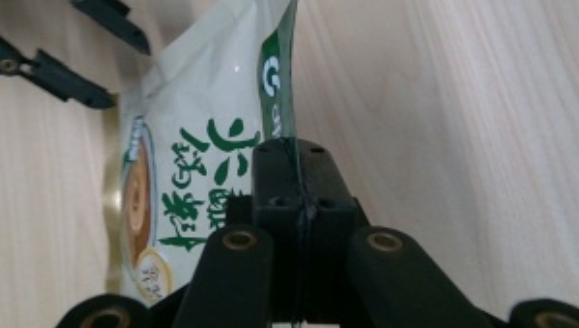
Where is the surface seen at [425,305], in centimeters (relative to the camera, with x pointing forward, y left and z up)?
(6.2, -1.9, -2.0)

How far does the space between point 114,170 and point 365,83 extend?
0.458 ft

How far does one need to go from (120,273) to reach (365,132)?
145 mm

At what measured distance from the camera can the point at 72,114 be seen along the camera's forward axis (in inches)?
9.04

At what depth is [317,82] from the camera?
0.675 ft

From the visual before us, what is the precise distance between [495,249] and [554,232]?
24 mm

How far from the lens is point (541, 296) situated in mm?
184

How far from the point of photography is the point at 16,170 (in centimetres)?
23.3

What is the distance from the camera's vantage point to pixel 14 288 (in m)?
0.226

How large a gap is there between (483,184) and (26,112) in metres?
0.249

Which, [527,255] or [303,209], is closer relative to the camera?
[303,209]

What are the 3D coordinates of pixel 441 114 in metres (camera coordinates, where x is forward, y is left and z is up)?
(0.196, -0.067, 0.022)

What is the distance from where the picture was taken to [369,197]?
0.648 feet

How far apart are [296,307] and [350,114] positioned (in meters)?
0.131

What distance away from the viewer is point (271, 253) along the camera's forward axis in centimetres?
7.1

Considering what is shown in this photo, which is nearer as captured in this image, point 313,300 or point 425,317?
point 425,317

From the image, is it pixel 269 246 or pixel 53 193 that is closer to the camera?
pixel 269 246

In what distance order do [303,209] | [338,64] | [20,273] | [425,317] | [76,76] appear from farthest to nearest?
[20,273] → [338,64] → [76,76] → [303,209] → [425,317]

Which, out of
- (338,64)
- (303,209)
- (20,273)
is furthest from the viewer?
(20,273)

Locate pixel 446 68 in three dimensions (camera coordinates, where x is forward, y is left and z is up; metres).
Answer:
(0.196, -0.071, 0.044)

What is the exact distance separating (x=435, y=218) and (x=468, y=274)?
0.026m

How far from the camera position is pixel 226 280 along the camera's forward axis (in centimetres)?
6.3

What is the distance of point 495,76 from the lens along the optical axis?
0.634ft
